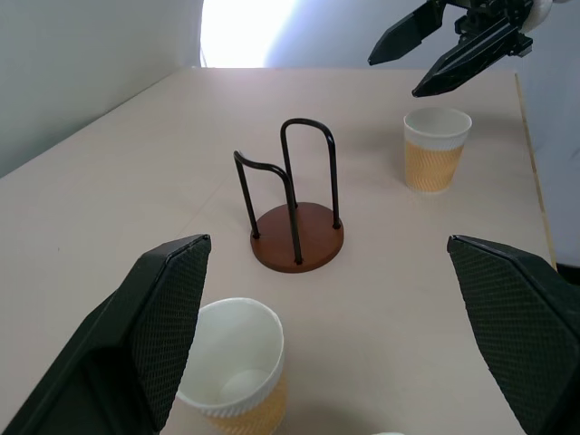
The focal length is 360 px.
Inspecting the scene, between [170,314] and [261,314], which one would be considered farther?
[261,314]

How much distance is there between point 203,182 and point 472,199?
349 millimetres

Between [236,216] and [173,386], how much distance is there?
1.214ft

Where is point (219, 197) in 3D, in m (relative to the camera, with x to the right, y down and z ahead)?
(-0.094, -0.030, 0.476)

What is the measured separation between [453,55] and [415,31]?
7.5 centimetres

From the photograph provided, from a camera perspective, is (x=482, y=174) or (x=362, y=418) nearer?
(x=362, y=418)

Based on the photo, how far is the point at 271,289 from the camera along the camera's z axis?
1.158 feet

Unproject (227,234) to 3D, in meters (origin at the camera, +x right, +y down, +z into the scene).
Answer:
(-0.073, 0.017, 0.418)

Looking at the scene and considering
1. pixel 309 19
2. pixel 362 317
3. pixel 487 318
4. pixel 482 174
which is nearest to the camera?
pixel 487 318

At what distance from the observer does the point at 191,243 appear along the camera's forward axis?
0.295 ft

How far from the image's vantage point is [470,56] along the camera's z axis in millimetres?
252

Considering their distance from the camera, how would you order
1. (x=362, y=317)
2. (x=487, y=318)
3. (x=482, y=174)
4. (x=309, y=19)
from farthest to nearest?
1. (x=309, y=19)
2. (x=482, y=174)
3. (x=362, y=317)
4. (x=487, y=318)

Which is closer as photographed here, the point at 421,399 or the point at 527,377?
the point at 527,377

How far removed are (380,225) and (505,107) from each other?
332 millimetres

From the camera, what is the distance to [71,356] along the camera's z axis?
0.057m

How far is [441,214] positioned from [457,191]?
0.147 ft

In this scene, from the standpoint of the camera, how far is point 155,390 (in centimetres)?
6.7

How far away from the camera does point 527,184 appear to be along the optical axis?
418mm

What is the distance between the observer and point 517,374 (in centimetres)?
7.3

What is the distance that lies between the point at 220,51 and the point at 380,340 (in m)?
0.921

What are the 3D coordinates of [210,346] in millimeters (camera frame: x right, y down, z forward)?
(-54, 86, 242)

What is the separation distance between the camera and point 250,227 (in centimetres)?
42.2

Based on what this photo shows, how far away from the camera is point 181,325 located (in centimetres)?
7.9
